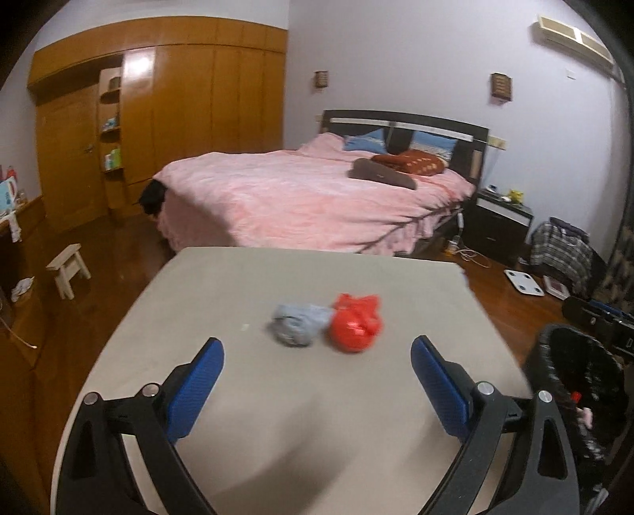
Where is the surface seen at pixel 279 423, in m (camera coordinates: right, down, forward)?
(-0.035, 0.141, 0.190)

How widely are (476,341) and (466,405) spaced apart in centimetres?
28.9

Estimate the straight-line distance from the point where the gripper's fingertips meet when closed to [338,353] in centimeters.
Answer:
15.1

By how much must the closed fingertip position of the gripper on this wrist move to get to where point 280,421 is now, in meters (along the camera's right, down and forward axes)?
(-0.033, 0.106, 0.062)

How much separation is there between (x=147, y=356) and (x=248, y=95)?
3.42 meters

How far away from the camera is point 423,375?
91 millimetres

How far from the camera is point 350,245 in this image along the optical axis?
69.0 centimetres

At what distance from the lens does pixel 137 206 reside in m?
2.20

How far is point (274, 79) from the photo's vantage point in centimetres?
264.1

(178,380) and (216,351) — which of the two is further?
(216,351)

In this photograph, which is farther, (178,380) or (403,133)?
(403,133)

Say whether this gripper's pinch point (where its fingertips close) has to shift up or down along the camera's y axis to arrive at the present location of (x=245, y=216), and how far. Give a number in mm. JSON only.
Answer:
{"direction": "up", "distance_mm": 168}

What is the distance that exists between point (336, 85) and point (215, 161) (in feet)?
6.48

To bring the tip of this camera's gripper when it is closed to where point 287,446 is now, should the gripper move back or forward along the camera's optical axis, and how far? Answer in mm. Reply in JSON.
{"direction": "forward", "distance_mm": 40}

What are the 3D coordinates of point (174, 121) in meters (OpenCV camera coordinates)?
(-1.652, -1.722, 2.066)

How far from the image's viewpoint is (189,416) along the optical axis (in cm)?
6.7

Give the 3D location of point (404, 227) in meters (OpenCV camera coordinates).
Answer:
(0.364, -0.176, 0.955)

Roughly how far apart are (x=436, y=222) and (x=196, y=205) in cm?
120.9

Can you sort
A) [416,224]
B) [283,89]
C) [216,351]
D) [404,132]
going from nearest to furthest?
[216,351], [416,224], [404,132], [283,89]

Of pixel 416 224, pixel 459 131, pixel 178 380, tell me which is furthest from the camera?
pixel 459 131

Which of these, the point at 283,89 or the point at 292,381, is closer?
the point at 292,381

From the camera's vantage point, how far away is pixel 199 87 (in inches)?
80.18

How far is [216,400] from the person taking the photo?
20.3 cm

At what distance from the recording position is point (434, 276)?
0.42m

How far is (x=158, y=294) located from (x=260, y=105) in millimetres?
3383

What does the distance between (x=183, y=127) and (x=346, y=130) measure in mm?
1922

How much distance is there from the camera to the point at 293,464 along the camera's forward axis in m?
0.16
